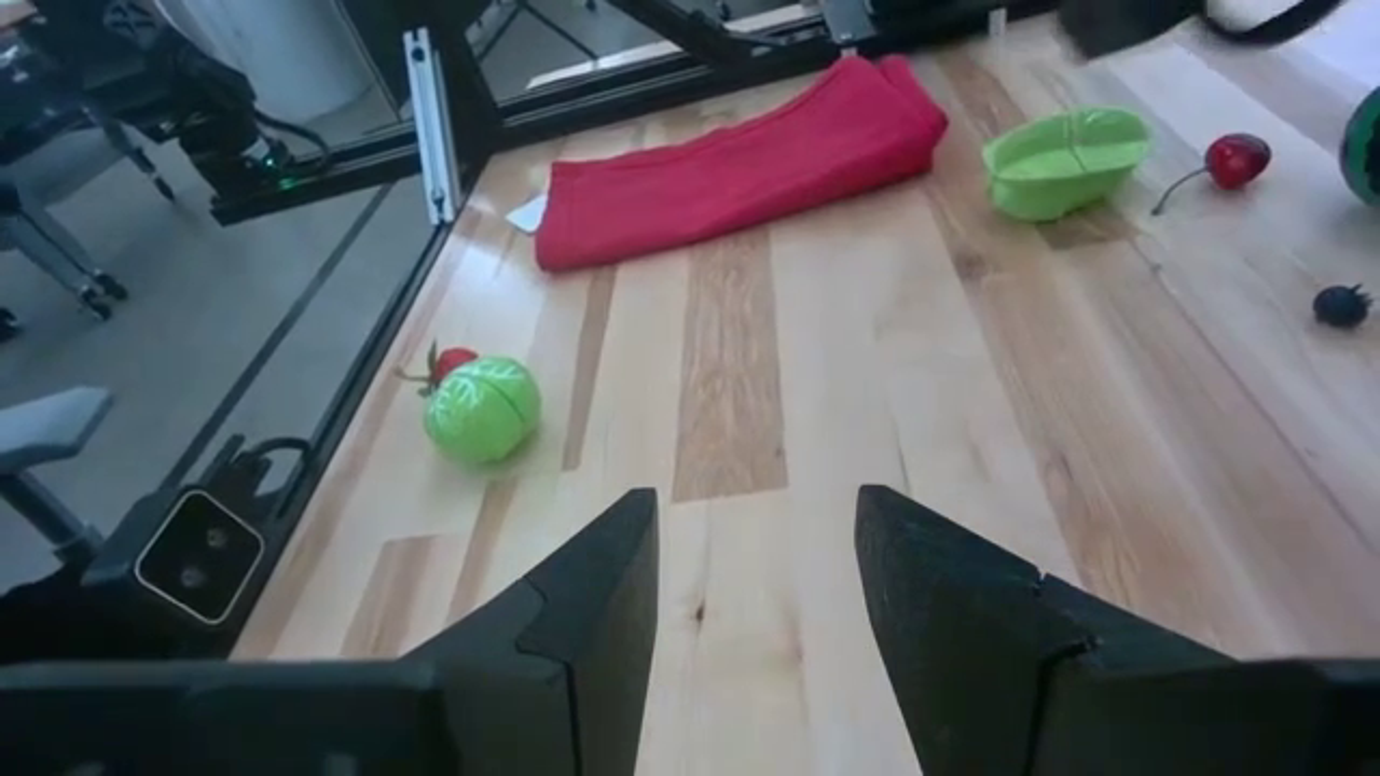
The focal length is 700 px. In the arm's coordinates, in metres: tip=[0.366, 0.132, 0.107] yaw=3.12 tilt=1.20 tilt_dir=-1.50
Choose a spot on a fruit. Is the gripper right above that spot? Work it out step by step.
Fruit: at (481, 419)
Spot straight below the gripper: below the image
Gap right in the image: about -0.126 m
Gap up in the image: about 0.143 m
Image right, in the arm's axes = (cos(yaw), sin(yaw)) = (cos(3.12), sin(3.12)) = (-1.000, 0.022)
Image up, in the arm's axes = (-sin(yaw), cos(yaw)) = (-0.022, -1.000)
Move = gap right * image right + gap up * image up = -0.126 * (-1.000, 0.022) + 0.143 * (-0.022, -1.000) = (0.123, -0.146) m
Target = tip + move = (0.366, 0.132) + (0.123, -0.146) = (0.489, -0.014) m
Distance to move = sqrt(0.123^2 + (-0.146)^2) = 0.191 m
Lined up (within 0.02 m)? 0.191 >= 0.02, so no
